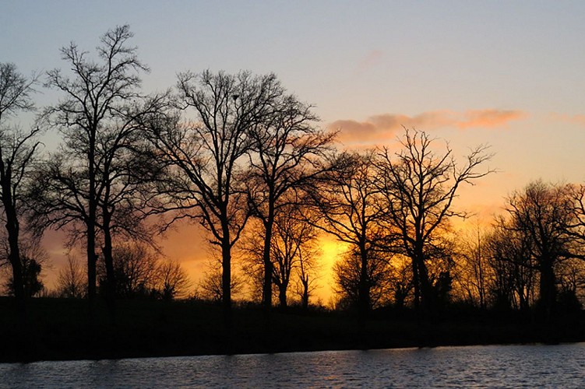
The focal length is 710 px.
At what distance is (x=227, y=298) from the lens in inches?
1969

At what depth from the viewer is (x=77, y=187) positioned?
48.2m

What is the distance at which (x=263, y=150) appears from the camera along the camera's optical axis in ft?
166

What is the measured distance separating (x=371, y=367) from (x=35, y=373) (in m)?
15.4

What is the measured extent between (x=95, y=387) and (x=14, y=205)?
2612 cm

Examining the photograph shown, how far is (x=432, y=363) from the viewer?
3666 cm

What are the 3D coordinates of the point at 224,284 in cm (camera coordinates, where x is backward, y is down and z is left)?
(-5047, 638, 481)

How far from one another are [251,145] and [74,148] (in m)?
12.0

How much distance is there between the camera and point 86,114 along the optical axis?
46.6 meters

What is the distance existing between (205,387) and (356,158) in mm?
34824

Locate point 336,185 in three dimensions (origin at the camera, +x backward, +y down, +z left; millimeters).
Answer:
(-51562, -649, -3218)

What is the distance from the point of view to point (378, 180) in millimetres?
63406

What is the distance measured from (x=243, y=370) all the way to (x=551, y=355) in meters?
20.3

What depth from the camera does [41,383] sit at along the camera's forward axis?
2675 cm

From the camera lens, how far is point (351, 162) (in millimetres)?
51906

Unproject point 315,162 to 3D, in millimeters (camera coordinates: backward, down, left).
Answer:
(-51281, -2330, -1685)

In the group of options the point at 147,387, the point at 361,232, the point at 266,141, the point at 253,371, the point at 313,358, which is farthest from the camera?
the point at 361,232

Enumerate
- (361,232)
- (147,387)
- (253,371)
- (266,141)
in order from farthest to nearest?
(361,232), (266,141), (253,371), (147,387)

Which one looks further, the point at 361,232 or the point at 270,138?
the point at 361,232

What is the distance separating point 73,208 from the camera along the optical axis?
49062 mm

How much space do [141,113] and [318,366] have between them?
21.3 meters

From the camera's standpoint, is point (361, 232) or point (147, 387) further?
point (361, 232)
